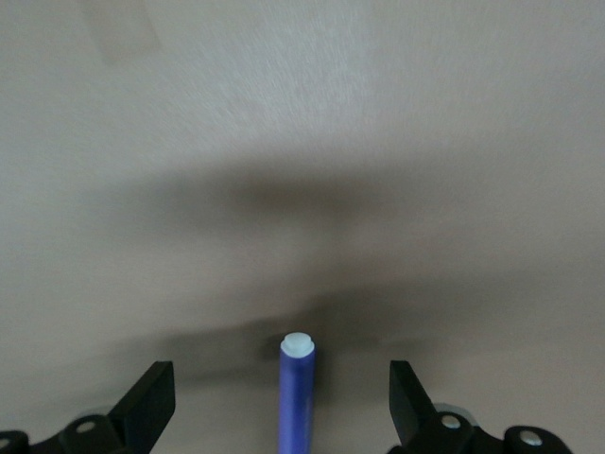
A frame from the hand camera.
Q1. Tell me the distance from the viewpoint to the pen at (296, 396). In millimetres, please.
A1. 166 millimetres

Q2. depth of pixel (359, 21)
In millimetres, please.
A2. 140 millimetres

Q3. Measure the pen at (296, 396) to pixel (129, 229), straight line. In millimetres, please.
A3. 105 millimetres

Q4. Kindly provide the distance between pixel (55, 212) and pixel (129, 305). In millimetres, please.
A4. 51 millimetres

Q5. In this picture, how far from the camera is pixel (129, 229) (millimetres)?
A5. 159 millimetres

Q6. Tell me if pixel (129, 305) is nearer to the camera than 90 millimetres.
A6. No

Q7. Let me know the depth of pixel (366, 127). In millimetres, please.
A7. 150 millimetres

